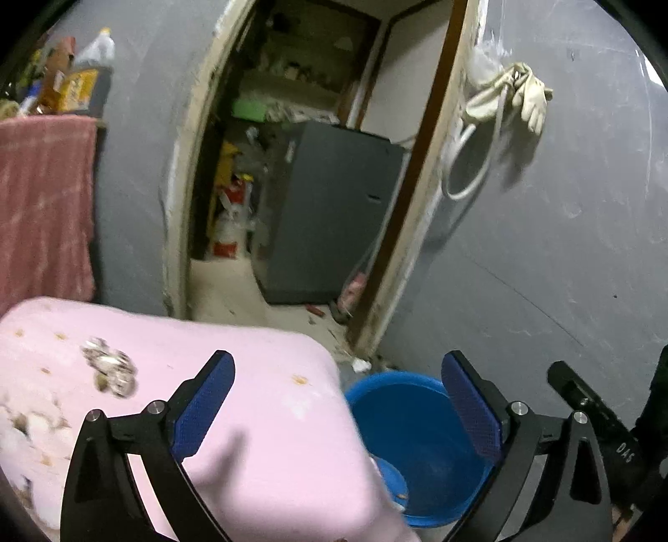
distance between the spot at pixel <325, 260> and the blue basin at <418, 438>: 88 centimetres
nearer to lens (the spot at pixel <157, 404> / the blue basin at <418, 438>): The spot at pixel <157, 404>
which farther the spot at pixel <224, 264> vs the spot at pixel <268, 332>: The spot at pixel <224, 264>
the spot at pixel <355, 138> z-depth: 93 centimetres
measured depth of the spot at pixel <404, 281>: 88 centimetres
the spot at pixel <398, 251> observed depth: 86 centimetres
